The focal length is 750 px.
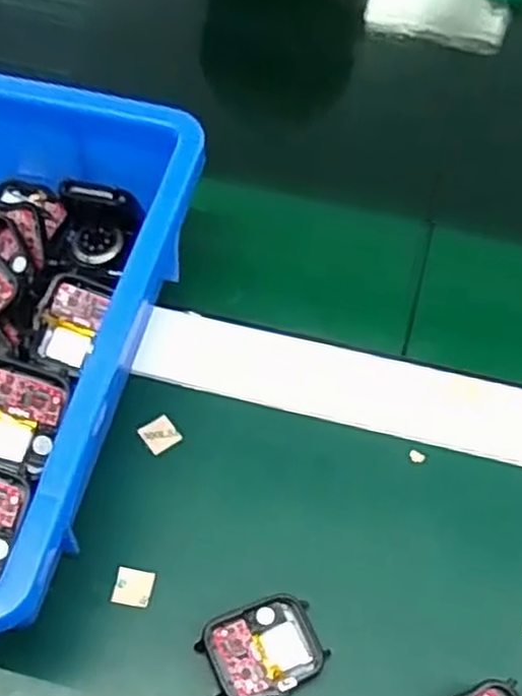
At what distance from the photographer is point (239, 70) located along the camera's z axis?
1.080 meters

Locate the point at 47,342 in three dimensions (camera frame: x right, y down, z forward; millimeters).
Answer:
(-97, 0, 351)

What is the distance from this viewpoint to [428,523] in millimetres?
329

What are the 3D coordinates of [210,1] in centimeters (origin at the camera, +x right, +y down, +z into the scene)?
(-6.0, -38.2, 100.7)

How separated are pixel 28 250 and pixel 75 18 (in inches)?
63.57

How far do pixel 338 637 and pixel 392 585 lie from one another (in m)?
0.035

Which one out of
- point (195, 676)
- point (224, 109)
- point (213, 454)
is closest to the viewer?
point (195, 676)

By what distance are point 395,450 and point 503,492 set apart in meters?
0.052

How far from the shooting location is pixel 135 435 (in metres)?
0.348

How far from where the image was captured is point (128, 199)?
379 mm

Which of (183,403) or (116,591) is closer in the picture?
(116,591)

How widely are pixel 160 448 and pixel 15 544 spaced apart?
0.103m

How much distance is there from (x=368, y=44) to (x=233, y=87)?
17.7 centimetres

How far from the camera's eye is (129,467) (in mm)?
339

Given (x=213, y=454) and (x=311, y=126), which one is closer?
(x=213, y=454)

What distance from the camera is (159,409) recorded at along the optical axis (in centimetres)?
35.9

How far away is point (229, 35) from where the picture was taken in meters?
1.047

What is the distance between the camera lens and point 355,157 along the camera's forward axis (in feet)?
3.786

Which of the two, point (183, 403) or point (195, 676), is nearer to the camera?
point (195, 676)

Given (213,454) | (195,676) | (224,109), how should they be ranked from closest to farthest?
(195,676) < (213,454) < (224,109)

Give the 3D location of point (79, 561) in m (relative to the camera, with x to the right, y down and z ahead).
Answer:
(-0.078, 0.091, 0.309)

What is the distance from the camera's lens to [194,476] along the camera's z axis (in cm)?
34.1

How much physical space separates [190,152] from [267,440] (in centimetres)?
13.1
